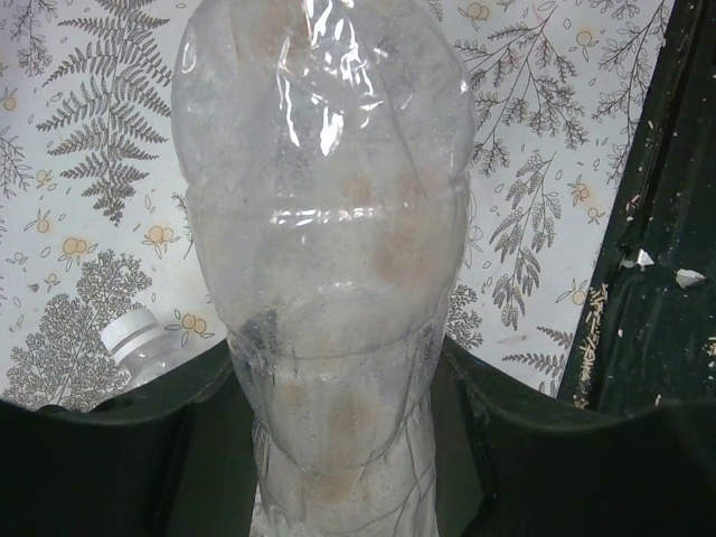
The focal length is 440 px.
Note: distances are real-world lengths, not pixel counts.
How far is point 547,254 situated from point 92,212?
0.292 metres

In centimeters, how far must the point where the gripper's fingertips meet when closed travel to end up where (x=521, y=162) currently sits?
18.1

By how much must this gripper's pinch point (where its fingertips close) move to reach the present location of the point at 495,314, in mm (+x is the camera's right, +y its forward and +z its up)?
(90, 116, -8)

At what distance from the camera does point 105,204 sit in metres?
0.287

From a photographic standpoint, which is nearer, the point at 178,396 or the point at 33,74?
the point at 178,396

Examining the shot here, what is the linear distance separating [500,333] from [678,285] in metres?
0.111

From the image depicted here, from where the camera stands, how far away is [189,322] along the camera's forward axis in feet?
0.917

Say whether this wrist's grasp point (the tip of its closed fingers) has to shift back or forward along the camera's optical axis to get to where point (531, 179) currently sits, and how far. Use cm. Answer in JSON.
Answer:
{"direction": "forward", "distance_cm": 11.7}

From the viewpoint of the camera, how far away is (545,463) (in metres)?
0.051

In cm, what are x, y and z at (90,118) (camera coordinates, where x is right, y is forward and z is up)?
(-17.3, 29.0, 10.3)

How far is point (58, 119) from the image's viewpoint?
0.957 ft

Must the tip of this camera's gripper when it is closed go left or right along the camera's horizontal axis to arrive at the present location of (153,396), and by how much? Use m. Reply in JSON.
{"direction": "left", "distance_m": 0.034}

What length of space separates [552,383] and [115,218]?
294mm

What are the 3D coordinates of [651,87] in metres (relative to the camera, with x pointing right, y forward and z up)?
(0.186, 0.266, 0.114)

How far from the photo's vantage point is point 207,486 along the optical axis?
0.285 feet

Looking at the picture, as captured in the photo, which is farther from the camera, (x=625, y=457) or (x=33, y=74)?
(x=33, y=74)

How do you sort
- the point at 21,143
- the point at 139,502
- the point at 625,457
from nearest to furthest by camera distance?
the point at 625,457, the point at 139,502, the point at 21,143

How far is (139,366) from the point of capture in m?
0.236

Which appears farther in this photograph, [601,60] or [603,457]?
[601,60]

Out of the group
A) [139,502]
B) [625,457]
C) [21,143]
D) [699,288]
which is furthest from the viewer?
[21,143]

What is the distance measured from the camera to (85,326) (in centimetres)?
28.5

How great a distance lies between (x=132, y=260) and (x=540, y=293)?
0.258m

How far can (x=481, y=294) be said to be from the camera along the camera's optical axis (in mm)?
266

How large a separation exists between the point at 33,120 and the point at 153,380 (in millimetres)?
295

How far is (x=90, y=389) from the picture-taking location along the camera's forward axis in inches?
11.15

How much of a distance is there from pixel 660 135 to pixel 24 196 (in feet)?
1.353

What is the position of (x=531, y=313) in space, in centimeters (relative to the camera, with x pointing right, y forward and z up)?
(11.0, 26.4, -2.5)
